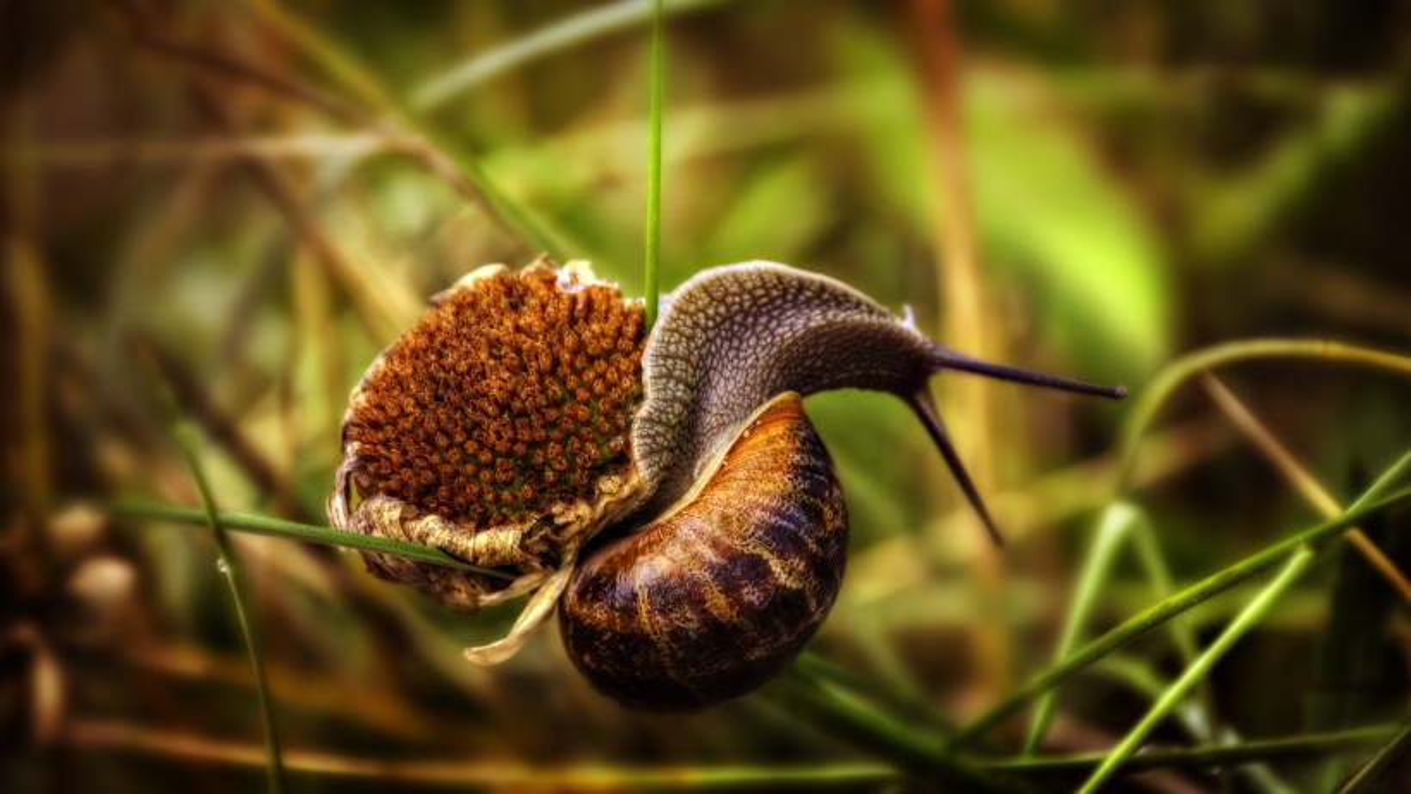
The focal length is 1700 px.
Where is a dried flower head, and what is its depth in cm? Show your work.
Position in the image: (494, 426)
Endpoints: (388, 577), (601, 285)
Apparent span = √((601 - 388)² + (577 - 285)²) = 361 px
True span ≈ 3.3 cm
Distance = focal length · true span / apparent span = 1700 · 3.3 / 361 = 15.5 cm
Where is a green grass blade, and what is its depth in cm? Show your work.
Position in the image: (301, 534)
Endpoints: (109, 507), (511, 576)
Apparent span = √((511 - 109)² + (576 - 507)²) = 408 px
True span ≈ 3.5 cm
Distance = focal length · true span / apparent span = 1700 · 3.5 / 408 = 14.6 cm
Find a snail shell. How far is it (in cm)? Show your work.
Position in the image: (718, 576)
Endpoints: (604, 693), (828, 459)
Apparent span = √((828 - 604)² + (693 - 459)²) = 324 px
True span ≈ 2.9 cm
Distance = focal length · true span / apparent span = 1700 · 2.9 / 324 = 15.2 cm
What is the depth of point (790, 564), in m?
0.153
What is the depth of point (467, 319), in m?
0.157
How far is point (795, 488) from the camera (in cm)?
15.6
